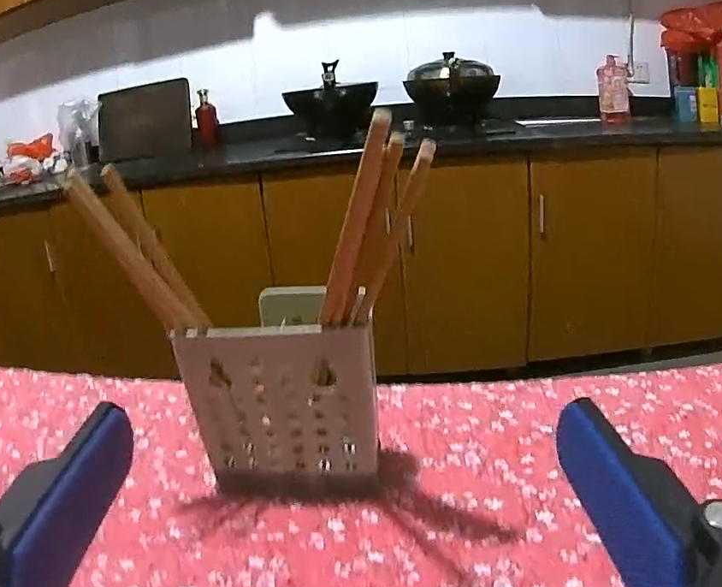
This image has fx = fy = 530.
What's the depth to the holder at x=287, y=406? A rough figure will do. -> 34 cm.
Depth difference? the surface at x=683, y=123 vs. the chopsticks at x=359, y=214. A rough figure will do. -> 127 cm.
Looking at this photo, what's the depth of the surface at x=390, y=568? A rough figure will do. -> 30 cm.
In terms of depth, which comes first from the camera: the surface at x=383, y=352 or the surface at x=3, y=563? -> The surface at x=3, y=563.
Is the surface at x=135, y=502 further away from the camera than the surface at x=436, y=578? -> Yes.
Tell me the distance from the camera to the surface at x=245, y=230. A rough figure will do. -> 149 cm.
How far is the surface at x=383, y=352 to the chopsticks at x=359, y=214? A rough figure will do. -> 138 cm.
